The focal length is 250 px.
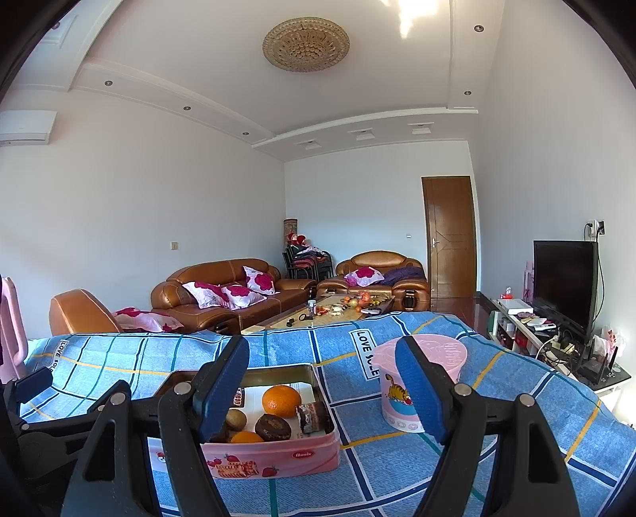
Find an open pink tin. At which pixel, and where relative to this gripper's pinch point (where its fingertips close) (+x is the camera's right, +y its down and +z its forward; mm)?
(278, 459), offset (-36, 118, 29)

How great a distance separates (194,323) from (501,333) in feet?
8.31

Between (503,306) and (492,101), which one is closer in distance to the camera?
(503,306)

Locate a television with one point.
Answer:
[564,286]

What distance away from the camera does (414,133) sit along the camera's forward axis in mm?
3368

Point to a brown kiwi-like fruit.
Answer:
[235,419]

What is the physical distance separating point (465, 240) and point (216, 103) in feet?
14.07

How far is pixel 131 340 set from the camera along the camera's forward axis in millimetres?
339

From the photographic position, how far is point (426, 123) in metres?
2.96

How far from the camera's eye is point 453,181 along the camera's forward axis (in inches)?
139.90

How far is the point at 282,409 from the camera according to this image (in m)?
0.24

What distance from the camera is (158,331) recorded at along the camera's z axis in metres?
1.20

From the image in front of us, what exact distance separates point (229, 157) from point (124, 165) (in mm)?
1756

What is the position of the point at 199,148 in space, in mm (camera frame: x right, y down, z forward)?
(-1635, -1699, 2697)

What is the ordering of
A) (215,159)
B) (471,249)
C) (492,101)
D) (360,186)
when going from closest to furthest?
(492,101)
(215,159)
(471,249)
(360,186)

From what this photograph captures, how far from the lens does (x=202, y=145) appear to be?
8.961 feet

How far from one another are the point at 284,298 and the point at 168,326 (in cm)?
162.0

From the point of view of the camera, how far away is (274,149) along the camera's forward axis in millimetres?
3960

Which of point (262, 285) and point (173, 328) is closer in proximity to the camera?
point (173, 328)

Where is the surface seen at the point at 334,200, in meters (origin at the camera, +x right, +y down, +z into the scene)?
(0.245, -1.338, 4.338)

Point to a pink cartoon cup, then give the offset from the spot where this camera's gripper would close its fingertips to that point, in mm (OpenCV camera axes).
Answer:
[393,401], offset (73, 94, 90)
